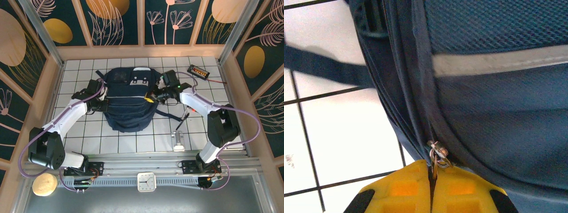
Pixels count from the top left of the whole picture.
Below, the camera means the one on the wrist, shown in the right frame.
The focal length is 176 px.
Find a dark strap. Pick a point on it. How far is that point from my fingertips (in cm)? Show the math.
Where the fingertips would meet: at (427, 171), depth ≈ 9.4 cm
Dark strap: at (323, 66), depth ≈ 18.9 cm
Ahead = object depth − fingertip depth = 18.9 − 9.4 = 9.5 cm
Right of the fingertips ≈ -11.1 cm
Down from the fingertips ≈ -7.9 cm
Straight-line distance = √(ahead² + right² + down²) = √(9.5² + (-11.1)² + (-7.9)²) = 16.6 cm
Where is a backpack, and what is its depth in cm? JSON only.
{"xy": [497, 111], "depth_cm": 7.9}
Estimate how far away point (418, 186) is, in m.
0.07
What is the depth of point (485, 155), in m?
0.08
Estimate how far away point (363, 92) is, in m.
0.19
